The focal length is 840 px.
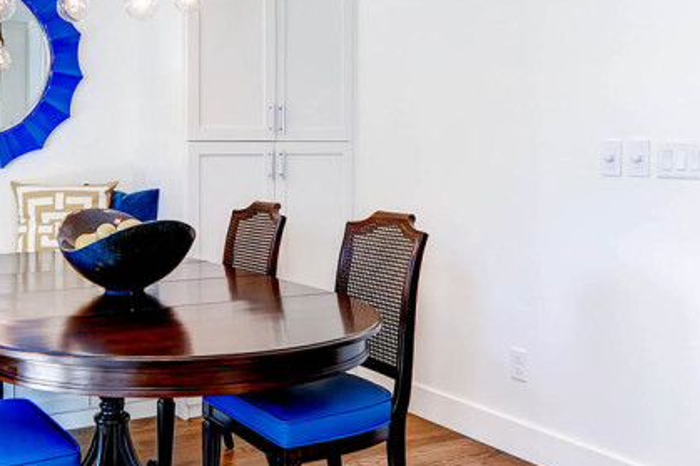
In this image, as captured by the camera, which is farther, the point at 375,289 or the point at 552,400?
the point at 552,400

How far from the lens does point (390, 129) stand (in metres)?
4.06

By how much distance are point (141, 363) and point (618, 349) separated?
1991 mm

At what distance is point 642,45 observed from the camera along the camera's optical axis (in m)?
2.97

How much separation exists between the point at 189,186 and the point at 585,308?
1.71m

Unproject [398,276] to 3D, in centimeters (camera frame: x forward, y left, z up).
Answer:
(259, -13, -12)

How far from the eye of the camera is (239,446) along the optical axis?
3.46m

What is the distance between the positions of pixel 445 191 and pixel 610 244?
2.75ft

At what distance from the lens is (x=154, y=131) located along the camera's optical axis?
3.96 meters

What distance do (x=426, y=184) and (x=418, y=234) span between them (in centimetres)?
135

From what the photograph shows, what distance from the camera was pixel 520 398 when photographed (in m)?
3.52

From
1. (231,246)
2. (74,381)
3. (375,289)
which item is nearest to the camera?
(74,381)

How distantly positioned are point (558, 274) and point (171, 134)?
1789 mm

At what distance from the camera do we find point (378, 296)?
8.83ft

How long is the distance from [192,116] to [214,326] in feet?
6.31

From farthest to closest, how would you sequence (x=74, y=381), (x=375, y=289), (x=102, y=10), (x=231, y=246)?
(x=102, y=10)
(x=231, y=246)
(x=375, y=289)
(x=74, y=381)

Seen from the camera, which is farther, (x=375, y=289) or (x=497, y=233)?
(x=497, y=233)

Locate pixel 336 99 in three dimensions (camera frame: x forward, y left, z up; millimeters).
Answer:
(4191, 80, 675)

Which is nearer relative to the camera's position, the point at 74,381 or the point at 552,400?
the point at 74,381

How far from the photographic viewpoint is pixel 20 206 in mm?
3622

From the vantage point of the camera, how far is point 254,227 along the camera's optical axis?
123 inches

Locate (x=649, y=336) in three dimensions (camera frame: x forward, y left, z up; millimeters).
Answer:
(3045, -971, -332)

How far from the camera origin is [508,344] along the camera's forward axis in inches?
140
